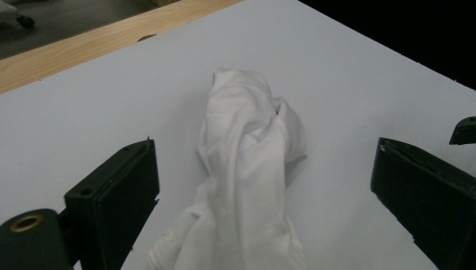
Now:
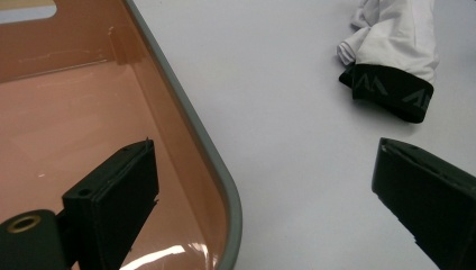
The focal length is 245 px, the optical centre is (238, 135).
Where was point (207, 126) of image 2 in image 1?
out of view
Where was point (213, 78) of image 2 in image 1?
out of view
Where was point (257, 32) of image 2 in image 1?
hidden
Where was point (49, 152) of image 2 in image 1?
out of view
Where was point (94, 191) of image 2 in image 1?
on the gripper
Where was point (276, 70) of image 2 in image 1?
out of view
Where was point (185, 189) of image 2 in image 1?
out of view
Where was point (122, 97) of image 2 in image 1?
out of view
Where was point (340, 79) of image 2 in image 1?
out of view
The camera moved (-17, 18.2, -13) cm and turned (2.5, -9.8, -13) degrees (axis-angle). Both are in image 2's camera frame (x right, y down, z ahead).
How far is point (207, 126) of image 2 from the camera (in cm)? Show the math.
Same point in image 1: out of view, so can't triangulate
Depth ≈ 22.5 cm
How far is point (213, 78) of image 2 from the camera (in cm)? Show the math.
Same point in image 1: out of view, so can't triangulate
Depth ≈ 26.7 cm
